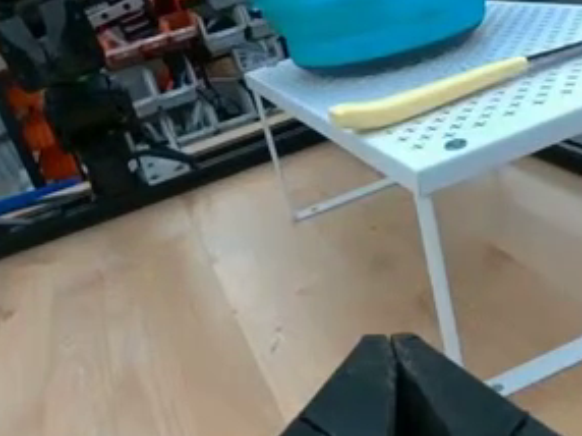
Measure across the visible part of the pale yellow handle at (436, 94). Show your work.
Real size ≈ 11.0 cm
Edge pixels: (332, 124), (526, 70)
Apparent size = √((526 − 332)² + (124 − 70)²) = 201 px
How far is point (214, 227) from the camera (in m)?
0.644
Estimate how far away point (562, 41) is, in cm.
39.4
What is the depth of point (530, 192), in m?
0.535
